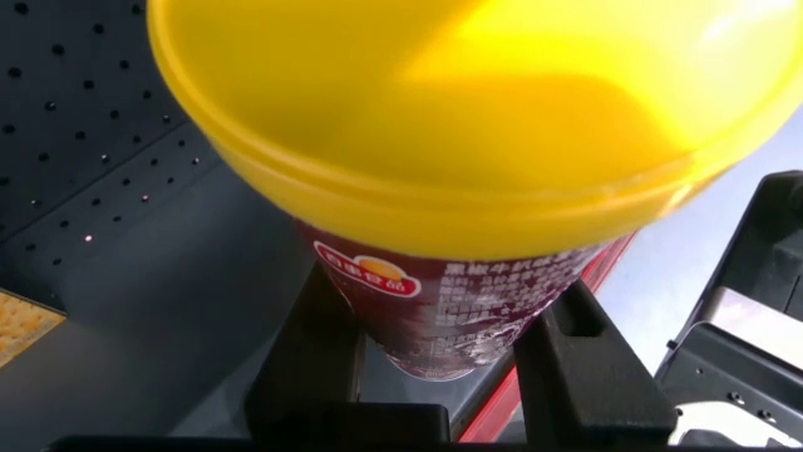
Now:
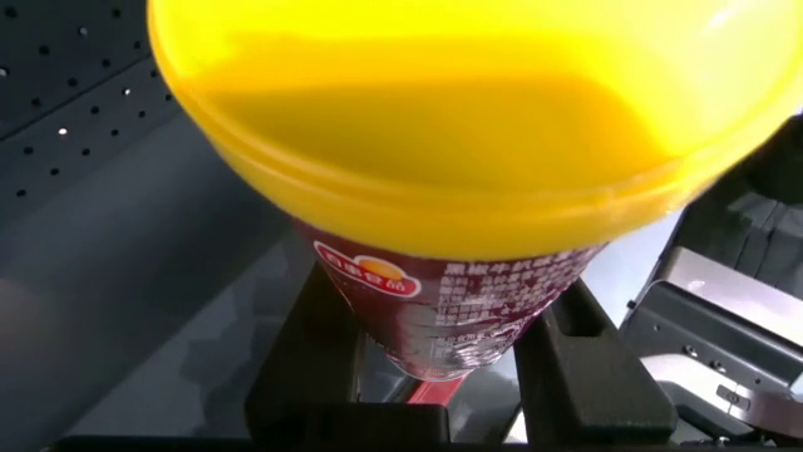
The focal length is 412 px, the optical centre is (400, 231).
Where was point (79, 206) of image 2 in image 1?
[138, 251]
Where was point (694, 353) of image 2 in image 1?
[741, 401]
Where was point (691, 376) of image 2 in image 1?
[737, 425]
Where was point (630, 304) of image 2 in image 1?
[670, 344]
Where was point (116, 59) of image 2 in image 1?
[174, 116]
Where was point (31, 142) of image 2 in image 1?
[99, 195]
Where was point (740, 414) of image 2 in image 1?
out of view
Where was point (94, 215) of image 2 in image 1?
[151, 260]
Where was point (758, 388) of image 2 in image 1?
out of view
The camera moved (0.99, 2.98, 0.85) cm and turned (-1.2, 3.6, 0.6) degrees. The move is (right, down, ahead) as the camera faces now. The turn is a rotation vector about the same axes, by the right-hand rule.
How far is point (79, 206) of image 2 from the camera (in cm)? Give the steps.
In image 1: (138, 251)
Lens distortion: small
Without the rotation = (138, 251) rotated by (1.2, -3.6, -0.6) degrees = (101, 246)
Disparity in y = 246 - 206 = 40 px
Pixels from centre = 246 - 231 = 15 px
Depth = (focal length · move down - pixels from centre · move ahead) / disparity = (412 · 2.98 - 15 · 0.85) / 40 = (1227.76 - 12.75) / 40 = 1215.01 / 40 = 30.4 cm
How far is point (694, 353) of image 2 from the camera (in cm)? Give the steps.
In image 1: (741, 401)
Lens distortion: small
Without the rotation = (741, 401) rotated by (1.2, -3.6, -0.6) degrees = (699, 380)
Disparity in y = 380 - 353 = 27 px
Pixels from centre = 380 - 231 = 149 px
Depth = (focal length · move down - pixels from centre · move ahead) / disparity = (412 · 2.98 - 149 · 0.85) / 27 = (1227.76 - 126.65) / 27 = 1101.11 / 27 = 40.8 cm
